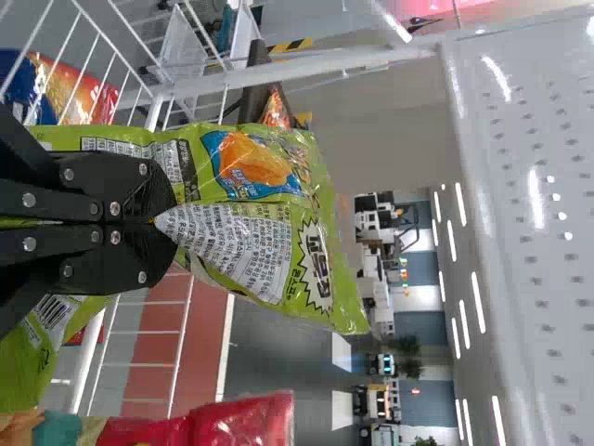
Point x=368, y=145 is at a depth of 6.7 feet.
The distance between the lens and point x=111, y=201 is 0.4 feet.
The distance from the camera to point x=40, y=72 comes out to 1.2 feet.
